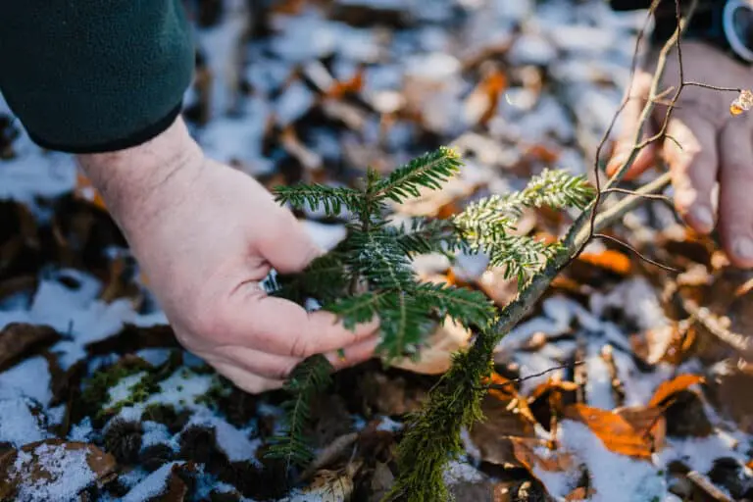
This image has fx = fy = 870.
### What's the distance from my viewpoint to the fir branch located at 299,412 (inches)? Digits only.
20.7

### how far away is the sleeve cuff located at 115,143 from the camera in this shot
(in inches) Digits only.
21.5

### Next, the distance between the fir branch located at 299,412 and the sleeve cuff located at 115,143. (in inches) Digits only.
8.0

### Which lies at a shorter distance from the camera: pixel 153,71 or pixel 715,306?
pixel 153,71

